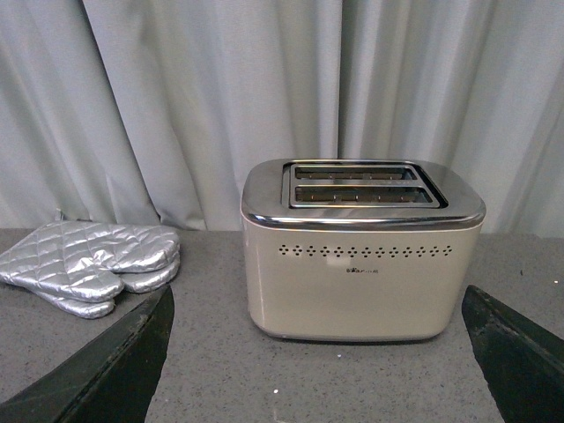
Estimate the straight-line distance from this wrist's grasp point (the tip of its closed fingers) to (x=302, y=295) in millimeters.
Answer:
282

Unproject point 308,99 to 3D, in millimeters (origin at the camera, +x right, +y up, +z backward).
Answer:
(40, 177, -532)

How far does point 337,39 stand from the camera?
0.47 m

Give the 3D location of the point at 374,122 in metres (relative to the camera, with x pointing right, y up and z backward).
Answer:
(0.148, 0.151, -0.565)

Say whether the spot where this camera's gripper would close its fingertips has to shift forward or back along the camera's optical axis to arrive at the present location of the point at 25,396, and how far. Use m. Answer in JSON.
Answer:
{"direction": "back", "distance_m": 0.040}

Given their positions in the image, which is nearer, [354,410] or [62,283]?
[354,410]

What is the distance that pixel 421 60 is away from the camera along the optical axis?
0.52 m

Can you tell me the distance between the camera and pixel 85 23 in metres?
0.46

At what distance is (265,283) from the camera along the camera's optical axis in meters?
0.37

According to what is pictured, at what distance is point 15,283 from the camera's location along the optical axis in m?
0.48

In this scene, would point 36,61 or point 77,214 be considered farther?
point 77,214

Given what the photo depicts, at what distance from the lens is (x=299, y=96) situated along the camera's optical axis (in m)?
0.53

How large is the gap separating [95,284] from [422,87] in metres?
0.55

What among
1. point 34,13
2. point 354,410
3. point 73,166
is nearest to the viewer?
point 354,410

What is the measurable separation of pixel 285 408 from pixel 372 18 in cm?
48.6

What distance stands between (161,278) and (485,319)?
0.47 metres

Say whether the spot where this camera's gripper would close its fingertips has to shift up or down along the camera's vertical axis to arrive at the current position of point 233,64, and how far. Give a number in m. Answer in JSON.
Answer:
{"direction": "up", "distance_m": 0.227}

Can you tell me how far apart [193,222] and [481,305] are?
0.58m

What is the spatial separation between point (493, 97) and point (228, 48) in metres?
0.41

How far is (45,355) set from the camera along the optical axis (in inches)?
16.24

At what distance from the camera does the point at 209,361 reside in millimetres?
401

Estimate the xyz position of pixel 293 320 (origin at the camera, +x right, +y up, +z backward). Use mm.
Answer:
(12, -119, -398)

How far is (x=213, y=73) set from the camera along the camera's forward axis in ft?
1.67

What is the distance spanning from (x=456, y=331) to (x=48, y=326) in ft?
1.71

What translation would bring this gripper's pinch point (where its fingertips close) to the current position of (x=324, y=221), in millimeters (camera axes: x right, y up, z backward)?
(31, 17, -225)

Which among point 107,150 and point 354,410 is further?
point 107,150

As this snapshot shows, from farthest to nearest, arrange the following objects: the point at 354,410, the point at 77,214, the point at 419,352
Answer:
the point at 77,214 → the point at 419,352 → the point at 354,410
